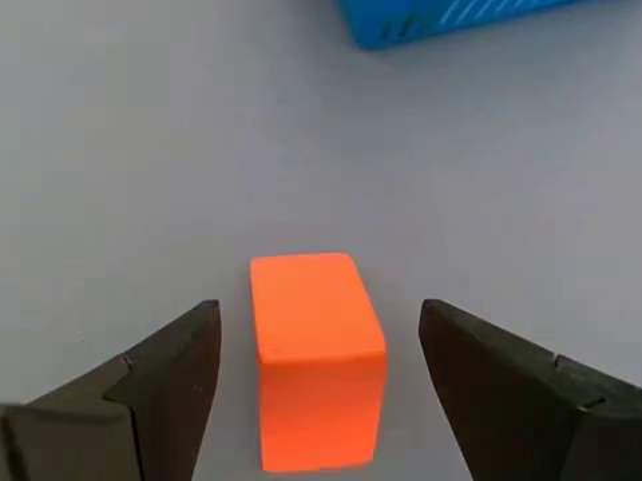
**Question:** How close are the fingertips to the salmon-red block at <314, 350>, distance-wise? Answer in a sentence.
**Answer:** The salmon-red block at <314, 350> is located 0.6 inches from the end effector's fingertips.

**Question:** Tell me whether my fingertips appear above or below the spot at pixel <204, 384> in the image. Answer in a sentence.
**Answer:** The fingertips appear above the spot at pixel <204, 384> in the image.

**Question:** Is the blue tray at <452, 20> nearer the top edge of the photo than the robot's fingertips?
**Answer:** Yes.

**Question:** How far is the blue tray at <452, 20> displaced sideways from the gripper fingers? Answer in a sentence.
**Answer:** With respect to the gripper tips, the lateral displacement of the blue tray at <452, 20> is 1.7 inches right.

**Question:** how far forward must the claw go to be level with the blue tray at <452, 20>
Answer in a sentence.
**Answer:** Depth-wise, along the approach, the blue tray at <452, 20> lies in front of the fingers by 2.1 inches.

